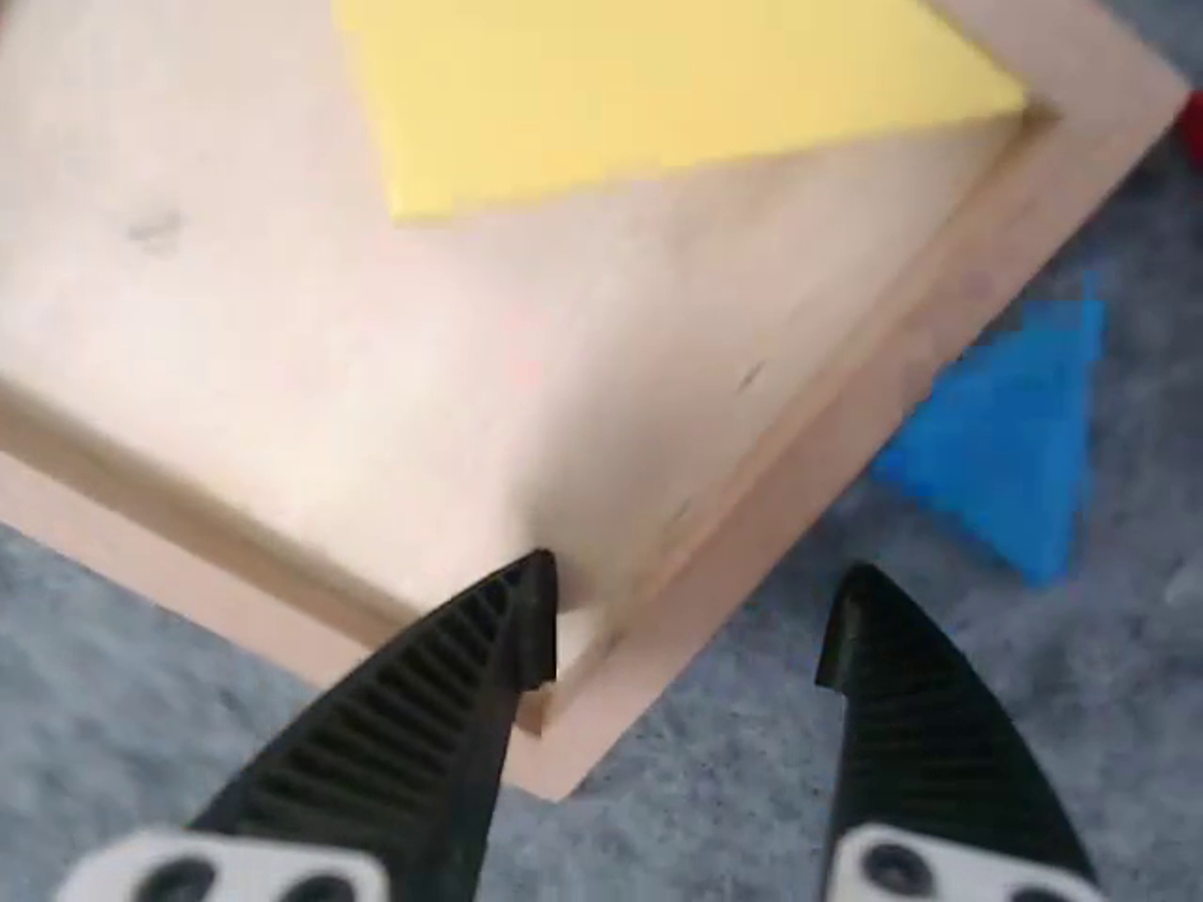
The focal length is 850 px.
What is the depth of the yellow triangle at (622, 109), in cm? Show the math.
Real size ≈ 7.3 cm
Endpoints: (365, 109), (1017, 109)
Size in pixels = 1017 − 365 = 652 px
Depth = focal length × real size / size in pixels = 850 × 7.3 / 652 = 9.5 cm
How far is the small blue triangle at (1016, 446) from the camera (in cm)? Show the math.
Real size ≈ 3.1 cm
Endpoints: (962, 527), (1104, 317)
Size in pixels = √((1104 − 962)² + (527 − 317)²) = 254 px
Depth = focal length × real size / size in pixels = 850 × 3.1 / 254 = 10.4 cm
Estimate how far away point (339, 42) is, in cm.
9.6
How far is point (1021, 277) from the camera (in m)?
0.099
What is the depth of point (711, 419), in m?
0.112
